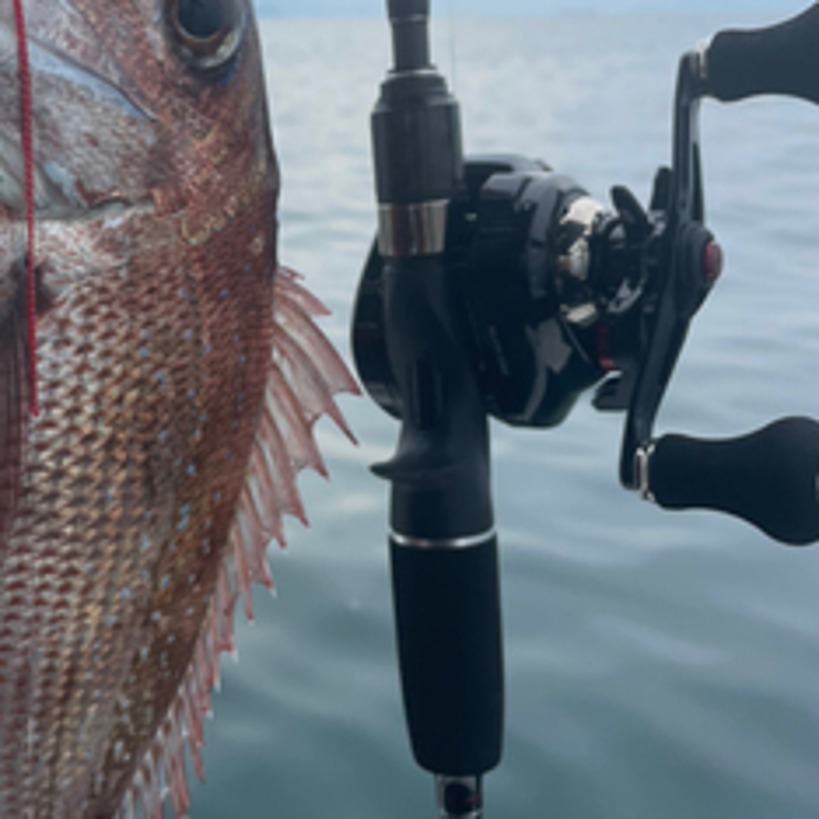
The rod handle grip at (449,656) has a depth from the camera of 429 millimetres.
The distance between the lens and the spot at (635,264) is 400 millimetres.
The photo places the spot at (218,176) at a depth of 381 millimetres.
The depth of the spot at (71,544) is 372 millimetres.
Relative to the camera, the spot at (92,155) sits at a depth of 369 millimetres.
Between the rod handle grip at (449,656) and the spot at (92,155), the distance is 149 millimetres.
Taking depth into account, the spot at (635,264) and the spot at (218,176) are 94 millimetres apart.
